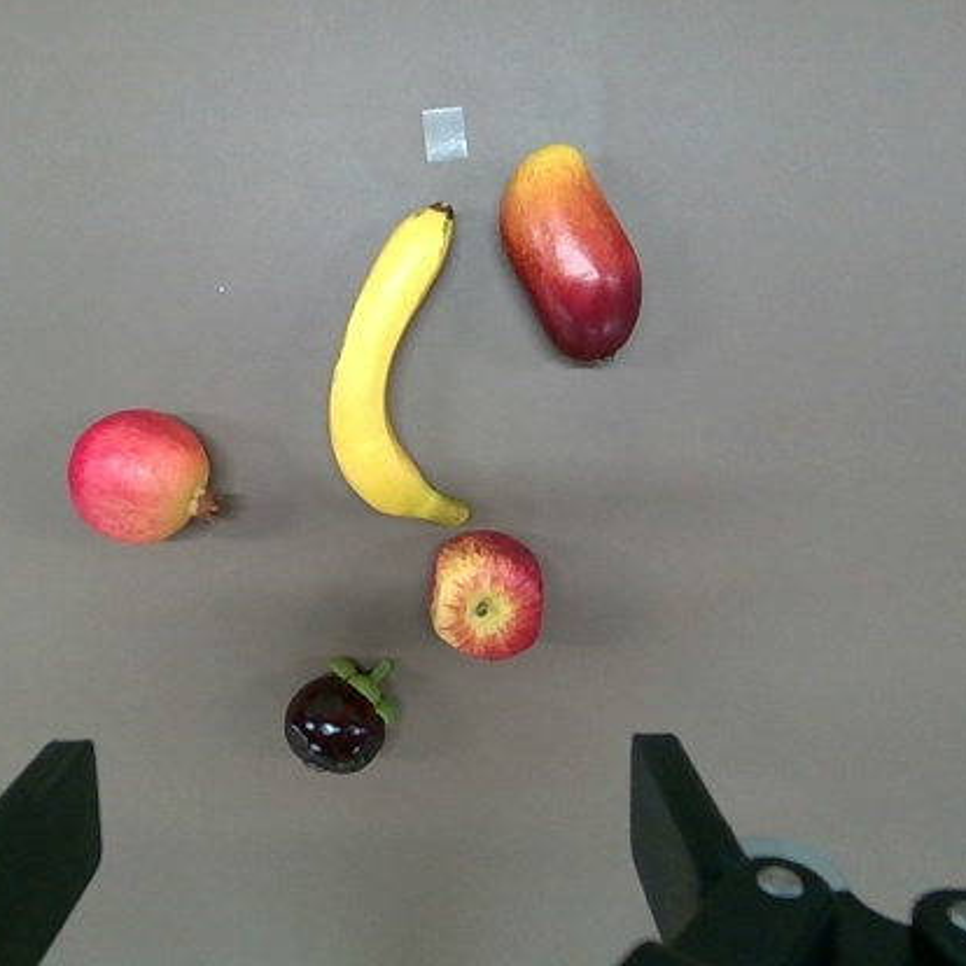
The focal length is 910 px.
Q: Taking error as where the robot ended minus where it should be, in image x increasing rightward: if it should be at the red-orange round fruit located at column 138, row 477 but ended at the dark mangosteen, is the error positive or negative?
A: positive
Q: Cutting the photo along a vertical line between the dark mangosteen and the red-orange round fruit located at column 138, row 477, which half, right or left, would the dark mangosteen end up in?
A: right
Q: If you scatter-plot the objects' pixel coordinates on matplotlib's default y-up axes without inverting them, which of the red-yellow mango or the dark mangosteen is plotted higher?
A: the dark mangosteen
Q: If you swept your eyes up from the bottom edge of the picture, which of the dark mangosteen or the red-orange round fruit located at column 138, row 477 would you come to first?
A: the dark mangosteen
